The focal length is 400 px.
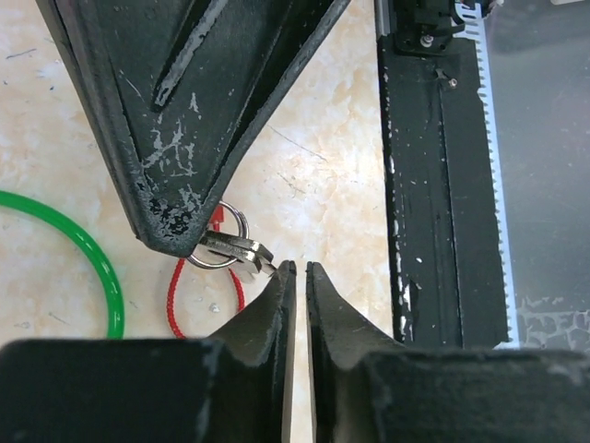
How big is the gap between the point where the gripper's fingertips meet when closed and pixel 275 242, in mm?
214

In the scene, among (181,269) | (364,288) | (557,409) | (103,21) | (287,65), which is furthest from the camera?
(364,288)

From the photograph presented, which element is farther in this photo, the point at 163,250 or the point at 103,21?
the point at 163,250

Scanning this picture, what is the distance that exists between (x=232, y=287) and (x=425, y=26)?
335mm

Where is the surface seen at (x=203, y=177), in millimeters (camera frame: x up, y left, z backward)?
(10, 22, -95)

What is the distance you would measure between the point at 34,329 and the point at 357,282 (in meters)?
0.27

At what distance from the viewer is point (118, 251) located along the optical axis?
33.2 cm

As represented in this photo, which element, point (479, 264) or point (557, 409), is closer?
point (557, 409)

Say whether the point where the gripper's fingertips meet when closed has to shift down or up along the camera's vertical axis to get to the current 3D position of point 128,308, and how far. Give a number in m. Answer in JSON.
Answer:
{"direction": "down", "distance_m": 0.052}

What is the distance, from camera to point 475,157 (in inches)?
16.49

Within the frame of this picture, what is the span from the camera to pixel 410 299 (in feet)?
1.25

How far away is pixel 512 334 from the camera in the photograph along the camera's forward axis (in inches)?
15.50

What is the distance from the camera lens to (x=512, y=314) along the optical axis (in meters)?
0.40

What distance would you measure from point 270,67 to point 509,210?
15.72 inches

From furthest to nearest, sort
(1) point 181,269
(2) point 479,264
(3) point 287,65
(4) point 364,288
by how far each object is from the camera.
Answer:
(2) point 479,264 > (4) point 364,288 > (1) point 181,269 > (3) point 287,65

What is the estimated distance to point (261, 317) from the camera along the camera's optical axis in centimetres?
9.7

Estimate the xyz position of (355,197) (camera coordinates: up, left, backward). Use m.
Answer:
(0.024, -0.059, -0.388)

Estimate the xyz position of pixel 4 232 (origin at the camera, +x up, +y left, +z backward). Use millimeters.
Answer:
(-8, 231, -315)

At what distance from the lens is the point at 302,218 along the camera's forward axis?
372 millimetres

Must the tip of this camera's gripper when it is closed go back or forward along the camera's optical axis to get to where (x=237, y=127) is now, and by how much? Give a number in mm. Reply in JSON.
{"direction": "back", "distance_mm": 53}

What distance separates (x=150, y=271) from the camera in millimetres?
335

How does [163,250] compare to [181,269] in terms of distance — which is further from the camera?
[181,269]

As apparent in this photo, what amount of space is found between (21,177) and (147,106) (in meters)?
0.31

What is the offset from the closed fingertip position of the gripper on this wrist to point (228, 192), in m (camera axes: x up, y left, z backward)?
(0.046, 0.062, -0.212)

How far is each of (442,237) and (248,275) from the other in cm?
19.8

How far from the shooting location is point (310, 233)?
37.1cm
